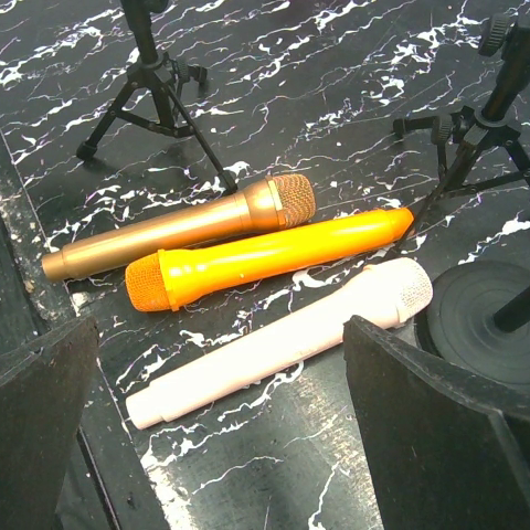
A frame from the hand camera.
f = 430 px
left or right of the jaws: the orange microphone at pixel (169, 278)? left
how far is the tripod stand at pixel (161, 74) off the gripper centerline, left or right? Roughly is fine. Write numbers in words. left by fifty millimetres
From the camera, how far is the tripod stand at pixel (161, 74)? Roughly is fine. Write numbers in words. three hundred fifty-eight millimetres
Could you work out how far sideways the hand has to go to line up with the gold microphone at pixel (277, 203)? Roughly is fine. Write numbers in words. right by forty-five millimetres
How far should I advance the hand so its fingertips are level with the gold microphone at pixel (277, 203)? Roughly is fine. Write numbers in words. one hundred eighty-three millimetres
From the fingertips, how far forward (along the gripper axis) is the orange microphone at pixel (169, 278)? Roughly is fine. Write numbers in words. one hundred twenty-two millimetres
